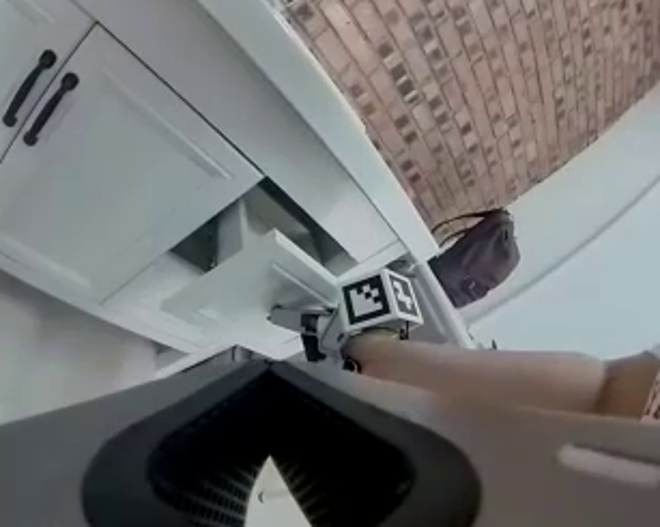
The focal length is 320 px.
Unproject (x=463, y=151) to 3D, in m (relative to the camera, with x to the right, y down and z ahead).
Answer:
(0.518, -0.405, 1.172)

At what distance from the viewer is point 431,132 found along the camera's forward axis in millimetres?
1057

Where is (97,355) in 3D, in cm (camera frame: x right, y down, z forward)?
(-56.6, 25.9, 69.0)

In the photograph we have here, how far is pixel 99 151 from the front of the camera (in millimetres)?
333

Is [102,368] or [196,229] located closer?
[196,229]

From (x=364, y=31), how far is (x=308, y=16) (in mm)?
162

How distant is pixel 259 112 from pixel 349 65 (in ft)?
1.90

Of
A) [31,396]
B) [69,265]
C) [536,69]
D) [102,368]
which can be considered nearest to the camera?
[69,265]

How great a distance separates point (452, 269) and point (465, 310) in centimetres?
44.9

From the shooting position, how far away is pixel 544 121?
3.864ft

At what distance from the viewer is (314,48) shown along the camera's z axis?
2.399ft

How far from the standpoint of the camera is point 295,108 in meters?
0.34

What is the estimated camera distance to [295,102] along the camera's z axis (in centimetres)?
33.4

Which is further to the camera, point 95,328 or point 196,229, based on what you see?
point 95,328

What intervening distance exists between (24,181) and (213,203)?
28.7 cm

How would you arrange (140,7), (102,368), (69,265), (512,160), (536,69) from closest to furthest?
1. (140,7)
2. (69,265)
3. (102,368)
4. (536,69)
5. (512,160)

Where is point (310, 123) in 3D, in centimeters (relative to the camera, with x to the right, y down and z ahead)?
(-1.9, -16.6, 36.2)

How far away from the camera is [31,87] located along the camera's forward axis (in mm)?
225

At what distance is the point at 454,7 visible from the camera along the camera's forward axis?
0.74 metres

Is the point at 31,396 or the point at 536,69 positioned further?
the point at 536,69

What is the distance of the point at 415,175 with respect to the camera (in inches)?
46.91

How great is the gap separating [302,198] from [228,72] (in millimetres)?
227

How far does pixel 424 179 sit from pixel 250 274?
3.222 feet
